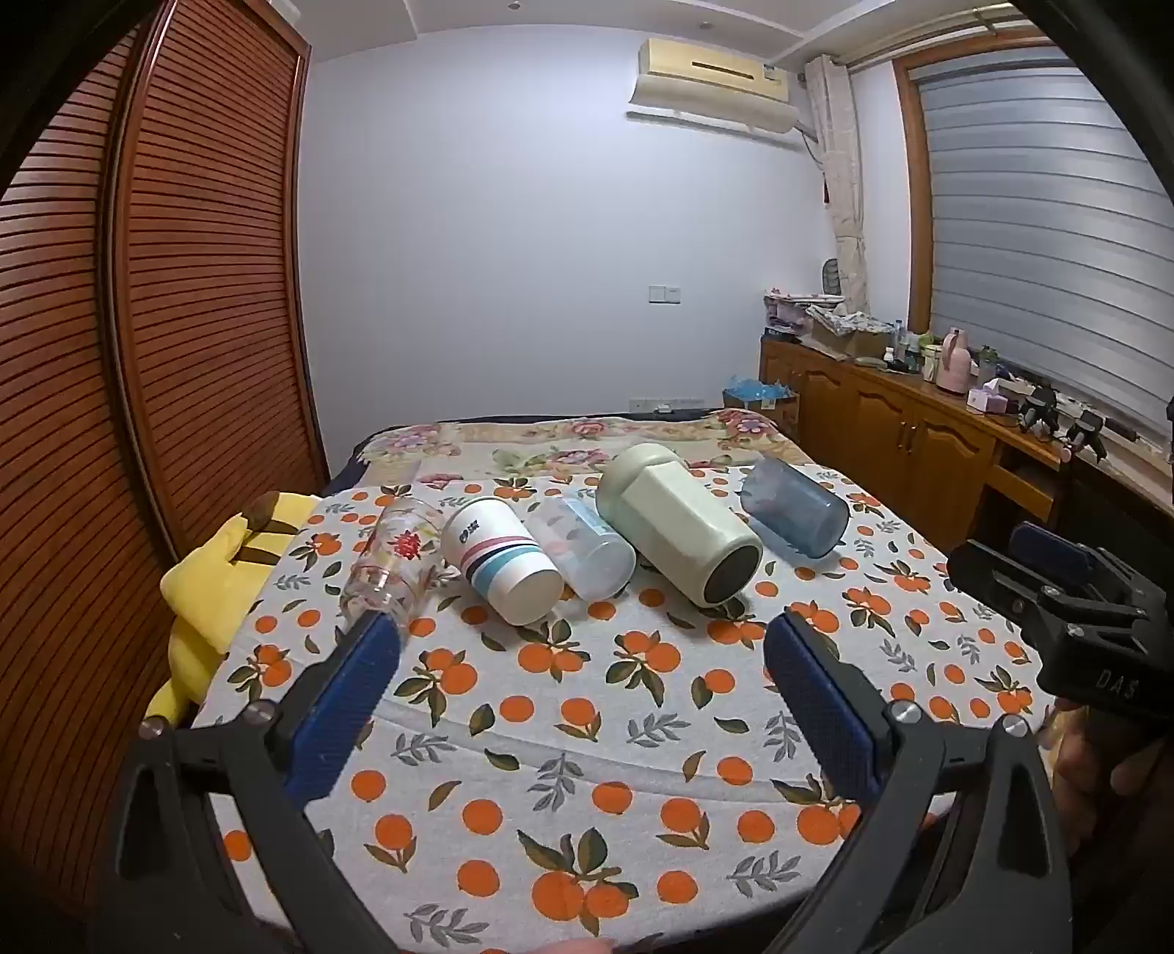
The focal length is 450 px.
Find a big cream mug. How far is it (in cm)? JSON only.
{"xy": [679, 525], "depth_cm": 33.0}
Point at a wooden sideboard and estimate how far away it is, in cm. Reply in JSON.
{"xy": [918, 426], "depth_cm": 128.7}
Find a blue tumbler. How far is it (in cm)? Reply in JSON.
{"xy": [797, 514], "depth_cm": 38.2}
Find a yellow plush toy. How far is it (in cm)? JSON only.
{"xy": [213, 588], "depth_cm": 41.3}
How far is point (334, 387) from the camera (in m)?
2.100
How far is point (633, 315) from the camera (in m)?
2.206
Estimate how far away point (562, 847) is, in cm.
16.8
